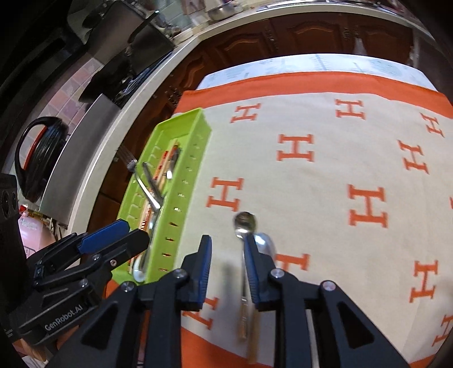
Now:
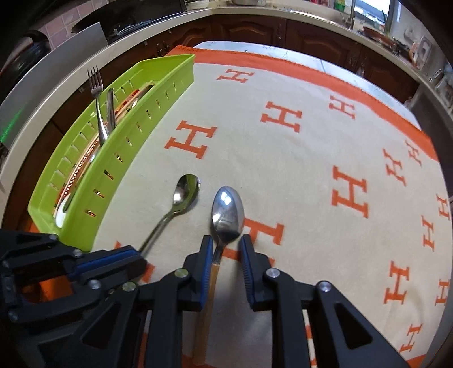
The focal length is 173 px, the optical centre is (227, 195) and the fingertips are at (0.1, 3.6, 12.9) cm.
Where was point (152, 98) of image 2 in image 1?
[183, 167]
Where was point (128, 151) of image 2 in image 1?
[179, 216]
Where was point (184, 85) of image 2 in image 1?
[204, 138]
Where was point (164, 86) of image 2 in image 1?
[188, 151]
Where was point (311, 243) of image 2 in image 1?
[334, 264]
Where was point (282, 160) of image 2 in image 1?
[301, 195]
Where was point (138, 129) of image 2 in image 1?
[181, 196]
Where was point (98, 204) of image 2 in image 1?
[168, 262]
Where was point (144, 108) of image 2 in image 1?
[179, 178]
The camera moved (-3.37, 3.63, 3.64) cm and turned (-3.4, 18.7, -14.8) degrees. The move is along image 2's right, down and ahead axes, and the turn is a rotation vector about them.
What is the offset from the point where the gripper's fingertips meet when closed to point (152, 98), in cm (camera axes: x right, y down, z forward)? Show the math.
In image 1: (183, 167)
Lens distortion: too large to triangulate
Depth by eye ~ 16.0 cm
Right of the camera ~ -8.4 cm
Down from the camera ~ -10.9 cm
Offset = (right, down, depth) - fingertips = (-8.4, -10.9, 16.0) - (0.1, 3.6, 12.9) = (-8.5, -14.5, 3.1) cm
Between the fingers? no
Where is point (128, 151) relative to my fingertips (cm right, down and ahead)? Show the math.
In image 1: (179, 216)
Lens distortion: too large to triangulate
Depth by eye ~ 15.8 cm
Right of the camera ~ -10.4 cm
Down from the camera ~ -4.6 cm
Offset = (right, down, depth) - fingertips = (-10.4, -4.6, 15.8) - (0.1, 3.6, 12.9) = (-10.5, -8.2, 2.9) cm
Between the fingers? no
